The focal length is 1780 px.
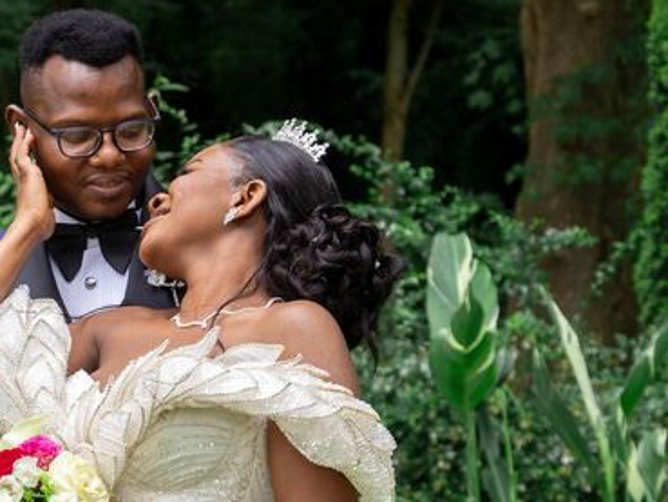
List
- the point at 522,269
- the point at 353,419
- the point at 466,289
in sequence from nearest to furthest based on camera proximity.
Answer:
the point at 353,419 → the point at 466,289 → the point at 522,269

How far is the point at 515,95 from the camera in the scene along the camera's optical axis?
54.0 feet

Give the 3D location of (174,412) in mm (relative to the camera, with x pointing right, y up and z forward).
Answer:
(-238, -241, 2655)

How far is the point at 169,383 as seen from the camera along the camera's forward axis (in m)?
2.61

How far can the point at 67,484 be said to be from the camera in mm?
2531

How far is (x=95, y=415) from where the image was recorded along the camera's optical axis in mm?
2654

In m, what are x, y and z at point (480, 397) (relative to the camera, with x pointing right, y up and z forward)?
(0.42, -0.42, 5.08)

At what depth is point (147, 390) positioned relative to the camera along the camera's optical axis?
8.59 feet

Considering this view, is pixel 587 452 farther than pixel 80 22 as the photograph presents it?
Yes

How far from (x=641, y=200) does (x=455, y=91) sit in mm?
8303

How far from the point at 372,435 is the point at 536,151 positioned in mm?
9213

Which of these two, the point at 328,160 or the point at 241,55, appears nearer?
the point at 328,160

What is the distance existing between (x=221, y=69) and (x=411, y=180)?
37.3 feet

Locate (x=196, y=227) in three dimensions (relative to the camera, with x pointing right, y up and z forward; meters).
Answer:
(-0.22, 0.04, 2.84)

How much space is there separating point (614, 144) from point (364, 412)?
931 cm

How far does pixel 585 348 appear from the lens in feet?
23.4

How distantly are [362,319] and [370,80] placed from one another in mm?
16314

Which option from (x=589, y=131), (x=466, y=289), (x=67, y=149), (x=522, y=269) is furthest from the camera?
(x=589, y=131)

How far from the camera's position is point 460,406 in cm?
508

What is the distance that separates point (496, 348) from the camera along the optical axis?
18.5 feet

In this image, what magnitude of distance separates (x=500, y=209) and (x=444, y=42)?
4491mm

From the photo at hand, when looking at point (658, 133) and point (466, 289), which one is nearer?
point (466, 289)

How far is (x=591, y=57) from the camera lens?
11.6m
